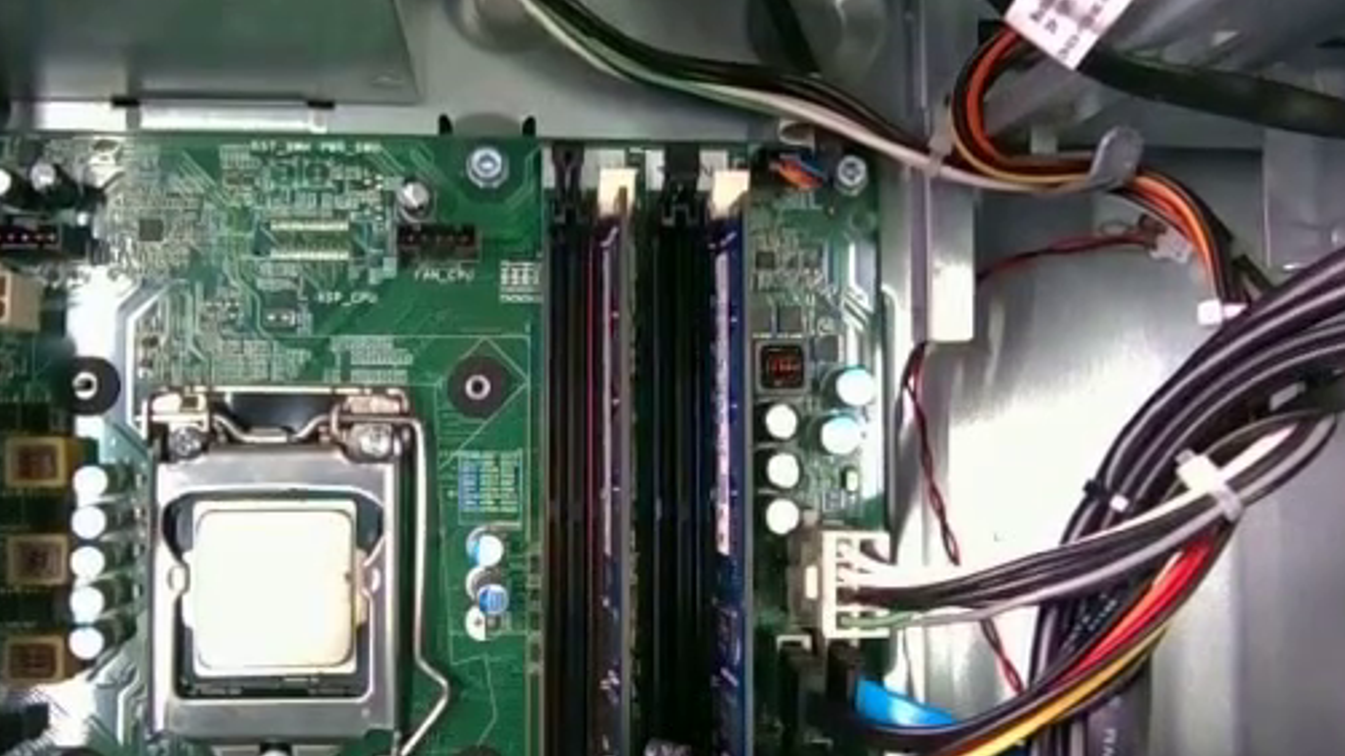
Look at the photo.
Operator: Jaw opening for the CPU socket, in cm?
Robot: ~4.9 centimetres.
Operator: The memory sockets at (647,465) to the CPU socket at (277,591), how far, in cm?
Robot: ~7.3 centimetres.
